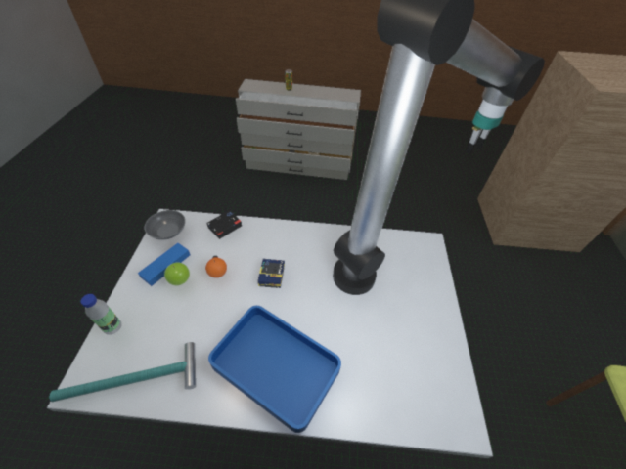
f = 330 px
<question>Find out if the box @ (271, 273) is farther than 2.2 metres from the camera
(Y/N)</question>
<answer>N</answer>
<question>I need to know: is the block @ (162, 263) nearer the camera than the bottle @ (101, 315) is? (Y/N)</question>
<answer>N</answer>
<question>Which of the spot at (304, 216) and the hammer @ (136, 377) is at the greater distance from the camera? Answer in a sentence.</question>
<answer>Comparing the spot at (304, 216) with the hammer @ (136, 377), the object at greater depth is the spot at (304, 216).</answer>
<question>What's the depth of the spot at (304, 338) in this frame? Answer in a sentence.</question>
<answer>The range from the camera to the spot at (304, 338) is 0.873 metres.</answer>
<question>Give the depth of the spot at (325, 445) relative to the camera. Answer in a sentence.</question>
<answer>The distance between the lens and the spot at (325, 445) is 1.535 metres.</answer>
<question>Assess if the spot at (281, 448) is at a larger distance from the camera than the spot at (214, 312). (Y/N)</question>
<answer>Y</answer>
<question>How far from the camera would you say the spot at (101, 431) is? Answer in a sentence.</question>
<answer>Measured from the camera, the spot at (101, 431) is 1.541 metres away.</answer>
<question>The spot at (122, 458): more than 1 metre from the lens or not? (Y/N)</question>
<answer>Y</answer>
